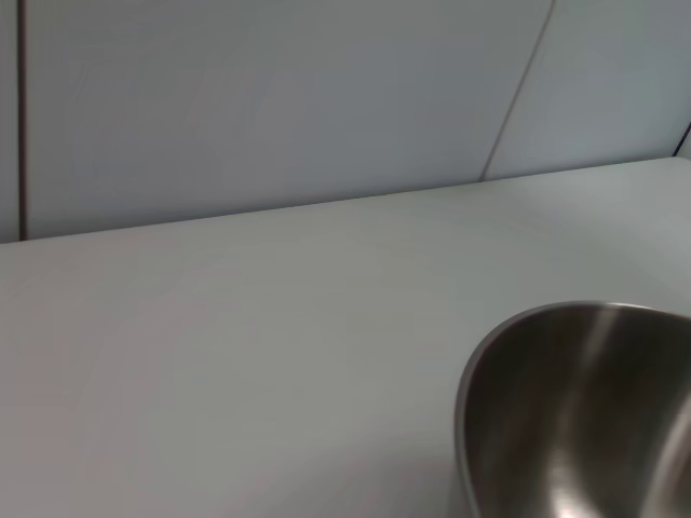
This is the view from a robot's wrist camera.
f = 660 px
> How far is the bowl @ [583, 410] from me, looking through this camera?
30.0 cm.
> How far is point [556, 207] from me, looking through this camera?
59.0 cm.
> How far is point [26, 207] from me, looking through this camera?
37.1 cm.
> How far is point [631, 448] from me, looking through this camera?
30.2 cm.
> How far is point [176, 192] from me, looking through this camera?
42.1 cm.
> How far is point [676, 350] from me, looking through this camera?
29.2 cm.
